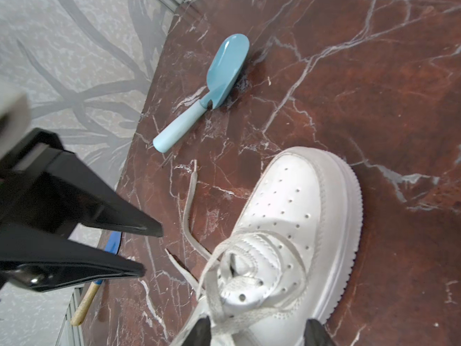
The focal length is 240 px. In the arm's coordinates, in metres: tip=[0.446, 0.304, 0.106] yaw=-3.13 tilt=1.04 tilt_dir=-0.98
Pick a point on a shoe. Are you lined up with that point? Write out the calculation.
Shoe: pixel (275, 275)
Where the gripper would land if it went straight down: (349, 308)
Gap right in the picture ~ -0.012 m
Gap up in the picture ~ 0.019 m
Picture right, in the arm's axes = (cos(yaw), sin(yaw)) = (cos(-3.13), sin(-3.13)) = (-1.000, -0.012)
Picture up, in the arm's axes = (-sin(yaw), cos(yaw)) = (0.012, -1.000)
Move = gap right * picture right + gap up * picture up = -0.012 * (-1.000, -0.012) + 0.019 * (0.012, -1.000) = (0.012, -0.019) m
New position = tip + move = (0.446, 0.304) + (0.012, -0.019) = (0.458, 0.285) m
Distance to move = sqrt(0.012**2 + (-0.019)**2) = 0.022 m
Lined up (within 0.02 m)? 0.022 >= 0.02, so no
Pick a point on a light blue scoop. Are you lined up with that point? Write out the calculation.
Light blue scoop: pixel (228, 60)
Where the gripper would land if it went straight down: (349, 308)
Gap right in the picture ~ -0.109 m
Gap up in the picture ~ 0.267 m
Picture right, in the arm's axes = (cos(yaw), sin(yaw)) = (cos(-3.13), sin(-3.13)) = (-1.000, -0.012)
Picture up, in the arm's axes = (-sin(yaw), cos(yaw)) = (0.012, -1.000)
Move = gap right * picture right + gap up * picture up = -0.109 * (-1.000, -0.012) + 0.267 * (0.012, -1.000) = (0.112, -0.266) m
New position = tip + move = (0.446, 0.304) + (0.112, -0.266) = (0.558, 0.038) m
Distance to move = sqrt(0.112**2 + (-0.266)**2) = 0.289 m
Lined up (within 0.02 m)? 0.289 >= 0.02, so no
